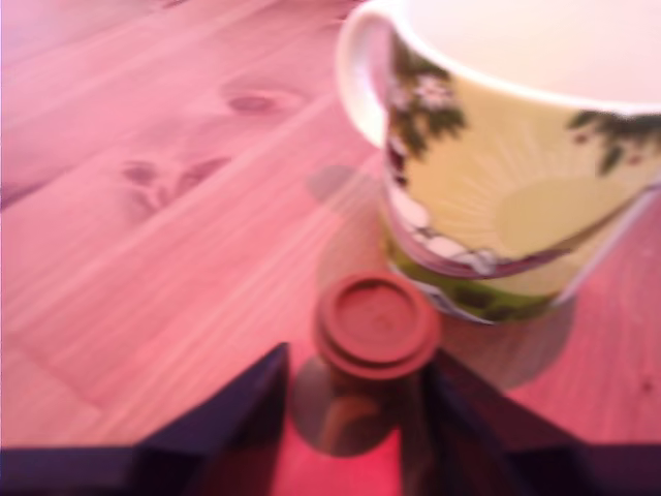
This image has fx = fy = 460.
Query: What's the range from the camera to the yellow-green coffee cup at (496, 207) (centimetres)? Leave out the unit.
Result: 11.0
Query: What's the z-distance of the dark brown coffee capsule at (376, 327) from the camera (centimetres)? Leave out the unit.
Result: 11.5
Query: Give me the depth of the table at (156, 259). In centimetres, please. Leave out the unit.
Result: 16.1
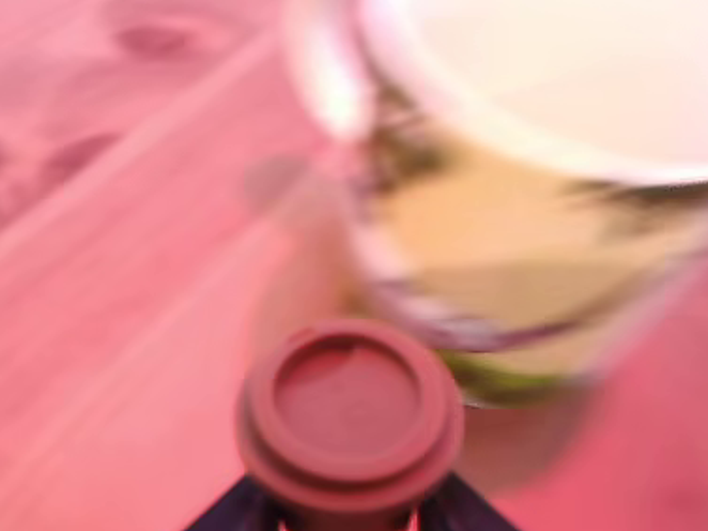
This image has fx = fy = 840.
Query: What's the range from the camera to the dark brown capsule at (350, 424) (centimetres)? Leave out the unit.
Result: 10.0
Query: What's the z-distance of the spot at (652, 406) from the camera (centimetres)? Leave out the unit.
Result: 20.5
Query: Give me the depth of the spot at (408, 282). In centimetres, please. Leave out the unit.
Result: 17.2
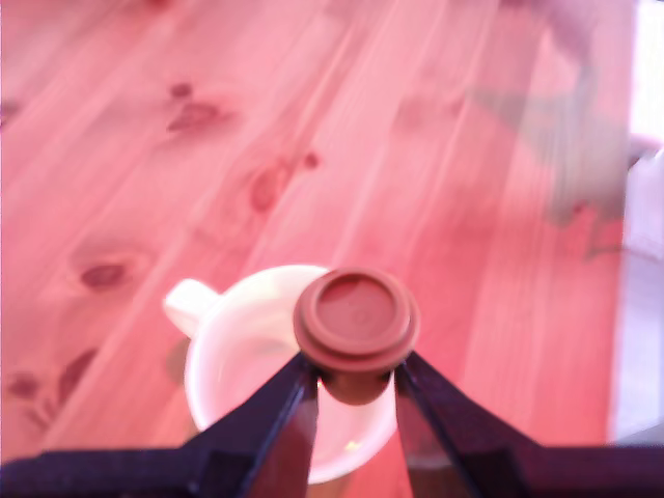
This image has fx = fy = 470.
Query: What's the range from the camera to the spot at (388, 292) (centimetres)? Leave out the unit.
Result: 10.6
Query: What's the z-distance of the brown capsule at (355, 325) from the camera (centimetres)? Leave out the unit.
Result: 10.1
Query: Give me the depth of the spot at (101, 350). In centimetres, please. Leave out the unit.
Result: 24.9
